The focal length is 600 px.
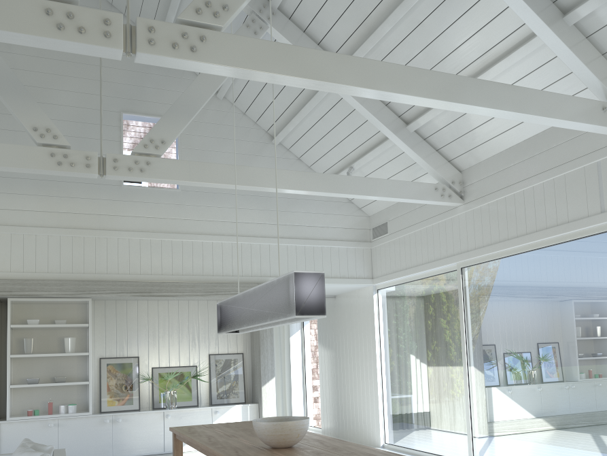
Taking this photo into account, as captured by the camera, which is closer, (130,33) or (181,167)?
(130,33)

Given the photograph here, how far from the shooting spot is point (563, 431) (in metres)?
5.45

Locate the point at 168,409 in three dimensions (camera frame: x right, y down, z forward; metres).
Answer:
(-1.75, 2.34, 7.57)

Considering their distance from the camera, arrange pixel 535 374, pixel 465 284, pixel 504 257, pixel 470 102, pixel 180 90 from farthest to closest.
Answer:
pixel 180 90, pixel 465 284, pixel 504 257, pixel 535 374, pixel 470 102

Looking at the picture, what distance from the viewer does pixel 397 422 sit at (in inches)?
325

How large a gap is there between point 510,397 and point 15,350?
19.5 feet

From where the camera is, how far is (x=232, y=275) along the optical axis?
822 centimetres

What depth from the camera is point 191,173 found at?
590cm

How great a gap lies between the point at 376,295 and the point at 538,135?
3.73m

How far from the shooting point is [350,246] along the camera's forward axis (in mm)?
8984

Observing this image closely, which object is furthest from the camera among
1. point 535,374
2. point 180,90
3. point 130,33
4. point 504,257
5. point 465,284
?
point 180,90

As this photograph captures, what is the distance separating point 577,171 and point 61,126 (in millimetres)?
6043

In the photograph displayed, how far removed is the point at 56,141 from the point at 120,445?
3873 millimetres

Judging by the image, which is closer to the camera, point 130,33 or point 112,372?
point 130,33

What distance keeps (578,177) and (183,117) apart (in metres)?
3.75

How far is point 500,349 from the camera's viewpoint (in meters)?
6.34

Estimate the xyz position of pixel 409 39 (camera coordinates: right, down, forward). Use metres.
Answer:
(1.03, -1.80, 6.03)

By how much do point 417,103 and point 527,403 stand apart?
11.3 ft

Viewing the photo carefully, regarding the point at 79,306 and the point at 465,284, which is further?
the point at 79,306

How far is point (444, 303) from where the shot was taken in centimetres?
741

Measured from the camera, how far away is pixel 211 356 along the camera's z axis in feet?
26.9

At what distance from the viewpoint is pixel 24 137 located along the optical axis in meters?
7.62

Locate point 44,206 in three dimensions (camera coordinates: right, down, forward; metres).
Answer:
(-3.18, -0.25, 7.51)
